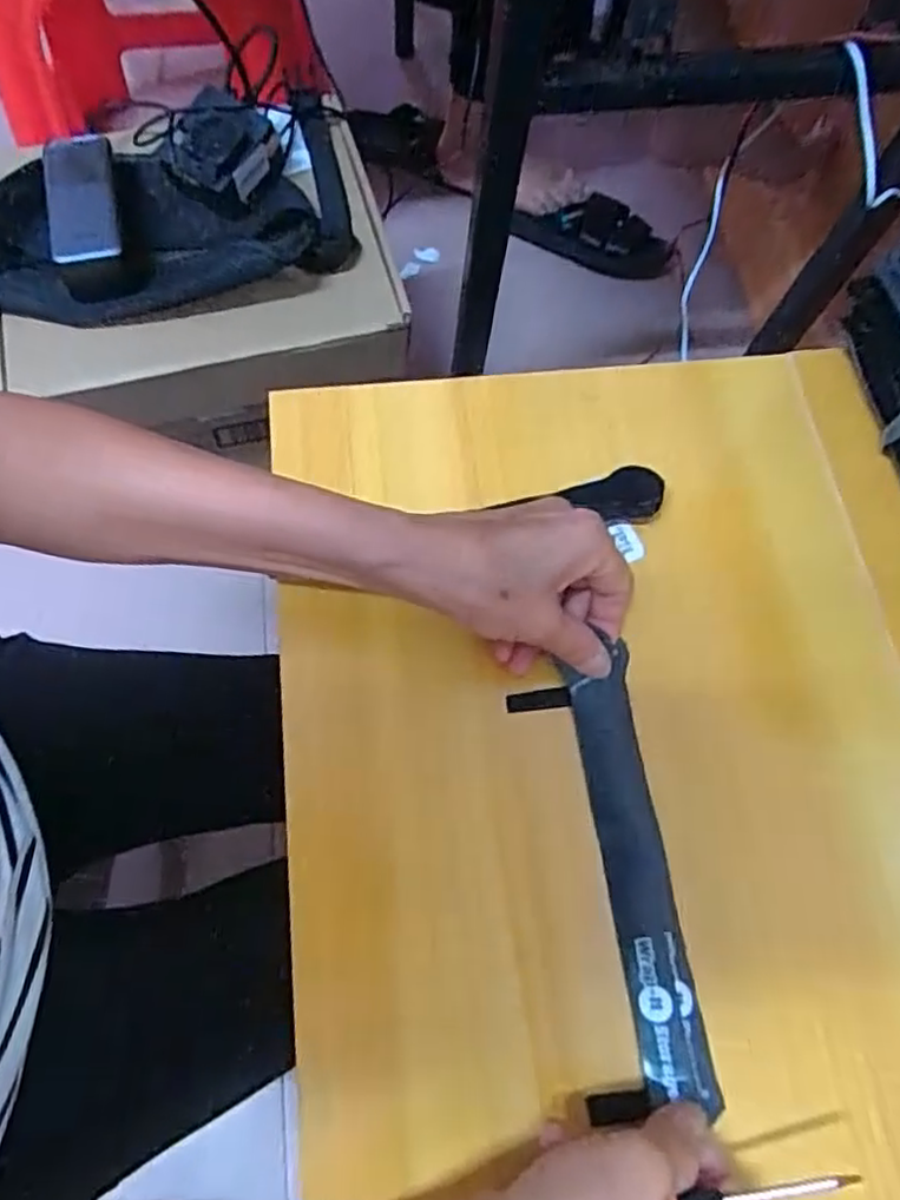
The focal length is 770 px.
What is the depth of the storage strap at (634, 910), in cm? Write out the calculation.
Opposite edges: (568, 673), (659, 1106)
Physical size ≈ 19.2 cm
Size in the image = √((659 - 568)² + (1106 - 673)²) = 442 px
Distance = focal length × physical size / size in the image = 770 × 19.2 / 442 = 33.4 cm
